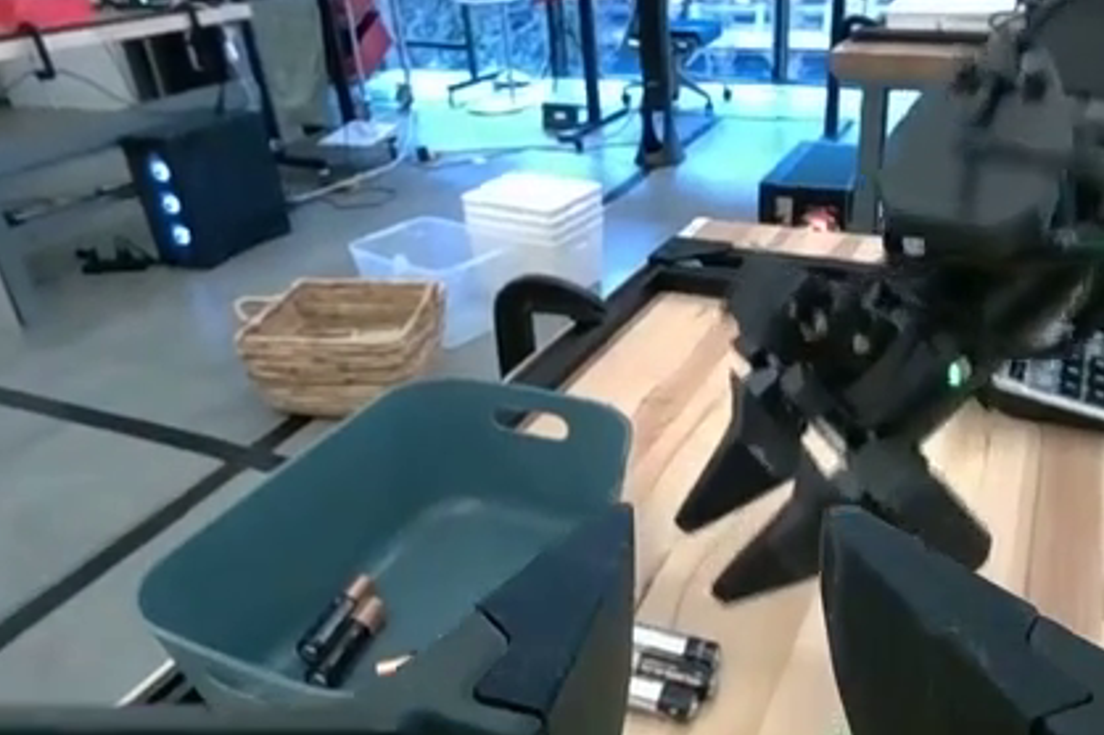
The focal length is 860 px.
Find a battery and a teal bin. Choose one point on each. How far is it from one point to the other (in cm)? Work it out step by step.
Battery: pixel (664, 699), depth: about 36.4 cm
Teal bin: pixel (442, 487), depth: about 48.5 cm
Difference in the image plane: about 14.7 cm
Depth difference = 48.5 - 36.4 = 12.1 cm
Straight-line distance = sqrt(difference in the image plane^2 + depth difference^2) = sqrt(14.7^2 + 12.1^2) = 19.0 cm
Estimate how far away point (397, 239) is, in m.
2.902
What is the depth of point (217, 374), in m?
2.572
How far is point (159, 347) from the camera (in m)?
2.769
